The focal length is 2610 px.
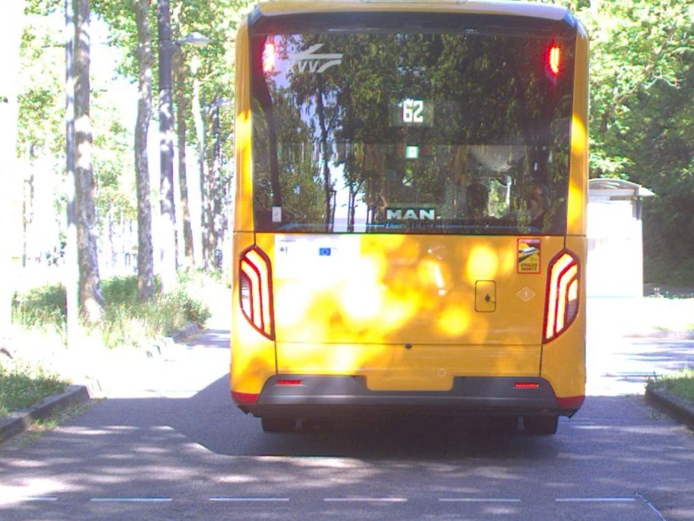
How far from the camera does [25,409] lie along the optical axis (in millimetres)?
21882

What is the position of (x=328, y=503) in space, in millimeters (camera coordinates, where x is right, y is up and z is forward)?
(-113, -1466, 15878)

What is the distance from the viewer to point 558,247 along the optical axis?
1782 cm

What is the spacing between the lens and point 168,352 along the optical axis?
34.6 meters

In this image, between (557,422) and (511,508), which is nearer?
(511,508)

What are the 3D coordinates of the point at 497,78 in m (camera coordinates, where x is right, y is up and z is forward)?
(1.03, 1.25, 17.95)

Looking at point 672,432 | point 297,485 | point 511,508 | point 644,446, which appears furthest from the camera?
point 672,432

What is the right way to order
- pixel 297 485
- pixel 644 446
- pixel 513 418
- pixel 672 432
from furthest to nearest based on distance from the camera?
1. pixel 672 432
2. pixel 644 446
3. pixel 513 418
4. pixel 297 485

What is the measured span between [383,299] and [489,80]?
1.65m

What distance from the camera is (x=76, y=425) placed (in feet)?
71.7

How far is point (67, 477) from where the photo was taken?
57.4 feet

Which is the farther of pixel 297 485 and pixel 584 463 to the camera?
pixel 584 463

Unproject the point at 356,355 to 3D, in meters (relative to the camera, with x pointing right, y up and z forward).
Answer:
(0.06, -0.64, 17.89)

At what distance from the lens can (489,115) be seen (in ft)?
58.6

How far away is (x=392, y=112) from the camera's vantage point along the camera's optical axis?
58.8ft

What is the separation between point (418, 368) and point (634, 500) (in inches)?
89.2

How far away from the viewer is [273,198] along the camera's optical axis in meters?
18.0

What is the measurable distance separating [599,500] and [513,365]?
6.35 ft

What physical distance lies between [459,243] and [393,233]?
46 centimetres

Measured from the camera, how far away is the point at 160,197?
2024 inches

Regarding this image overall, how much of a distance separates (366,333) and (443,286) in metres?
0.62

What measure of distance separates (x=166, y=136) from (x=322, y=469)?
3356 centimetres

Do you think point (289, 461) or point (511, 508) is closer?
point (511, 508)
